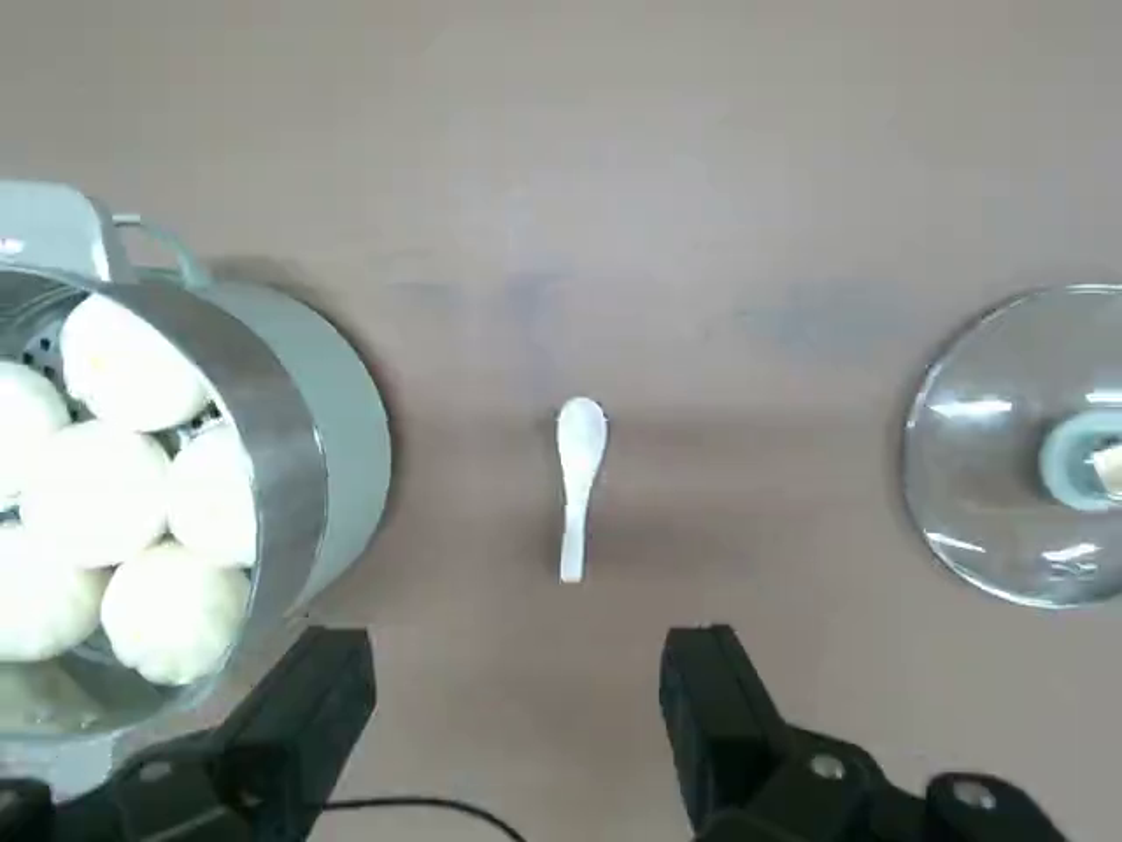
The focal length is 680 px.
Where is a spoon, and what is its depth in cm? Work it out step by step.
Position in the image: (577, 485)
Edges: (582, 397), (582, 579)
Apparent span = 579 − 397 = 182 px
Actual span ≈ 14.4 cm
Depth = focal length × actual span / apparent span = 680 × 14.4 / 182 = 53.8 cm
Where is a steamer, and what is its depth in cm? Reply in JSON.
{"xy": [332, 474], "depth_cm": 39.3}
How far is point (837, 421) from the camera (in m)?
0.504
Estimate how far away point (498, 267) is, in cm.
50.0
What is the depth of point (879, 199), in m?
0.478
